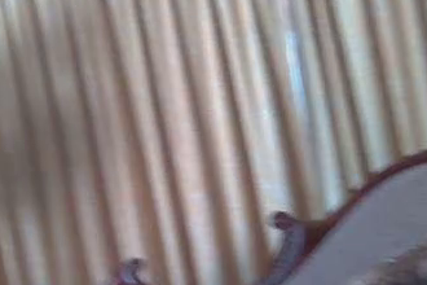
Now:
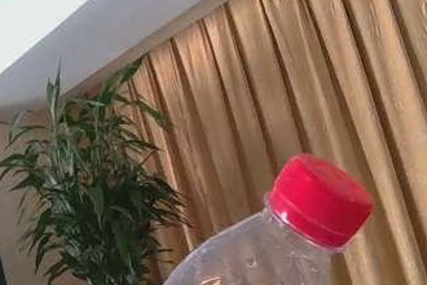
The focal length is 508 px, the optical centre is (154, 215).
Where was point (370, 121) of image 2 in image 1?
[147, 106]
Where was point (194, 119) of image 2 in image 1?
out of view
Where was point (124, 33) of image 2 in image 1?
out of view
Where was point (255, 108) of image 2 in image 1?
[45, 79]
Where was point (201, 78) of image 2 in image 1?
out of view
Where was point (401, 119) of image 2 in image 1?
[172, 108]
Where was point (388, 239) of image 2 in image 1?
[154, 212]
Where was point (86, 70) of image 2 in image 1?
out of view
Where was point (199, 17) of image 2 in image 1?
out of view
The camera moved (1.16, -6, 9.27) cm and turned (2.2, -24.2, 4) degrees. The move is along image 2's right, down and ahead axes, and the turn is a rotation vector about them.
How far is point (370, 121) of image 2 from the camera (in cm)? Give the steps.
In image 1: (147, 106)
Lens distortion: small
Corrected for the turn = (147, 106) rotated by (-2.2, 24.2, -4) degrees = (365, 111)
Disparity in y = 111 - 121 = -10 px
Pixels from centre = 111 - 215 = -104 px
Depth = (focal length * move down - pixels from centre * move ahead) / disparity = (508 * (-6) - (-104) * 9.27) / (-10) = (-3048 - (-964.08)) / (-10) = -2083.92 / (-10) = 208.4 cm
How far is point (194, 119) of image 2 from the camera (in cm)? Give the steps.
In image 1: out of view, so can't triangulate
Depth by eye: about 268.2 cm
